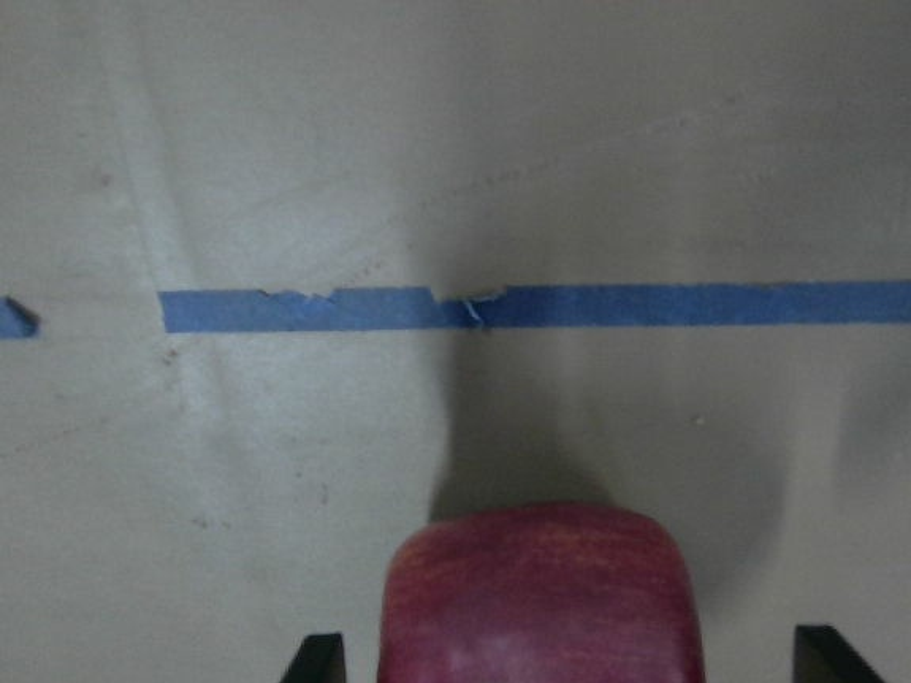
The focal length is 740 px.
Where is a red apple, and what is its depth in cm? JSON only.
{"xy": [541, 637], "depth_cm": 13.8}
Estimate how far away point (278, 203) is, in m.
0.149
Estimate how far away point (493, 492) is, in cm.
18.2
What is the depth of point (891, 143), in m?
0.141
